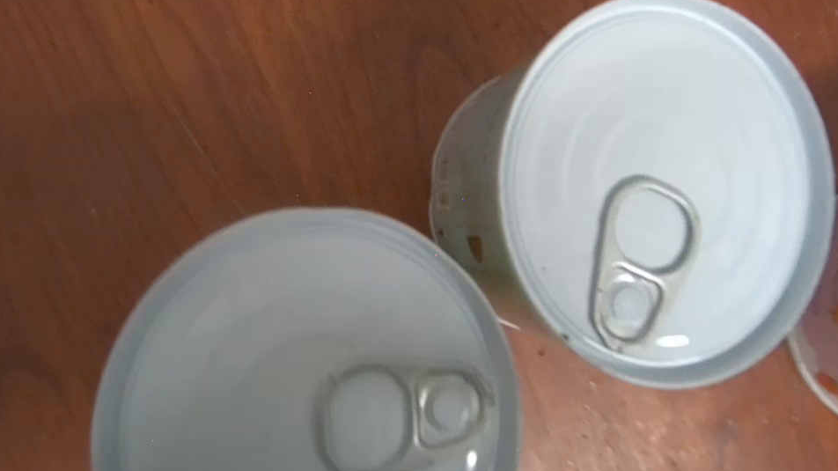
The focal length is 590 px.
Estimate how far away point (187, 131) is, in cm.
16.4
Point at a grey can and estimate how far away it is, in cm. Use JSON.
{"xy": [663, 184], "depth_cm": 12.2}
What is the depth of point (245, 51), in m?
0.168
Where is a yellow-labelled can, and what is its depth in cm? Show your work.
Position in the image: (306, 433)
Endpoints: (91, 439), (520, 439)
Apparent size = 520 - 91 = 429 px
True size ≈ 7.5 cm
Depth = focal length * true size / apparent size = 590 * 7.5 / 429 = 10.3 cm
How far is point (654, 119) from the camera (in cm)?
12.2
